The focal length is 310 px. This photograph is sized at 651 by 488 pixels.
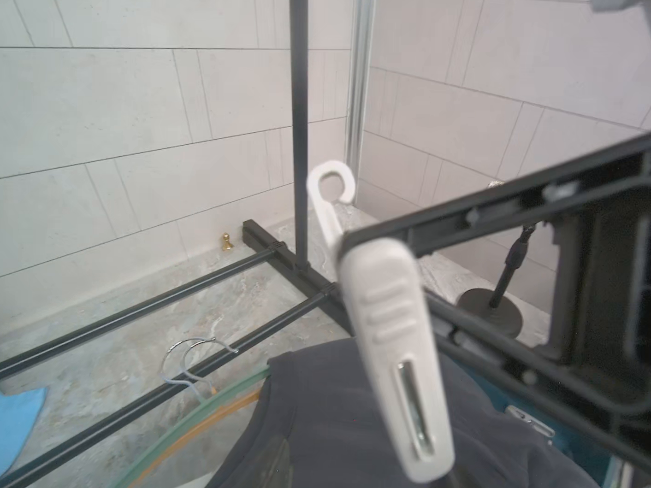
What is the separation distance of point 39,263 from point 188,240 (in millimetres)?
207

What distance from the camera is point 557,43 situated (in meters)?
0.471

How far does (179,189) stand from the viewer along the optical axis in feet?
1.948

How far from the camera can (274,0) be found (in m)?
0.572

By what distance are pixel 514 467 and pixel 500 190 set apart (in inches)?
10.37

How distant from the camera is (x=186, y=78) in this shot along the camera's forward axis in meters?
0.535

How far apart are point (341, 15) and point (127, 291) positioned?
0.642 metres

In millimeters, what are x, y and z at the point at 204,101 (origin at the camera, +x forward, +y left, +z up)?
(564, 198, 220)

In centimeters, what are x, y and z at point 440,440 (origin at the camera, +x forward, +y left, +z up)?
(6.4, -2.6, -4.1)

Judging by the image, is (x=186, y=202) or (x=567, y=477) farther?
(x=186, y=202)

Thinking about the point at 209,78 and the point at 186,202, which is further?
the point at 186,202

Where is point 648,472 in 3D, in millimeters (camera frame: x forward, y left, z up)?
(58, -73, -48)

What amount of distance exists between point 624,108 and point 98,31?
737 mm

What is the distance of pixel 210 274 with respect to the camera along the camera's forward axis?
1.856ft

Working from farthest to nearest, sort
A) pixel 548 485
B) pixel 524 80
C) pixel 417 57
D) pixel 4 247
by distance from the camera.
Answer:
pixel 417 57
pixel 524 80
pixel 4 247
pixel 548 485

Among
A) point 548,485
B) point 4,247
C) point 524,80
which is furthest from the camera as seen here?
point 524,80

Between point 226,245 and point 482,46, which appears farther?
point 226,245

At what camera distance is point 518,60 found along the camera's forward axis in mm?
516

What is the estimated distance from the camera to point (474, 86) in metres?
0.580

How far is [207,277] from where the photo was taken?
1.845 feet

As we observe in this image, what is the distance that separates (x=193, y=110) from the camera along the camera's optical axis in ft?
1.835

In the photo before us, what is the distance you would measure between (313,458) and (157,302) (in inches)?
15.26

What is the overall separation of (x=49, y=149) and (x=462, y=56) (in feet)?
2.188
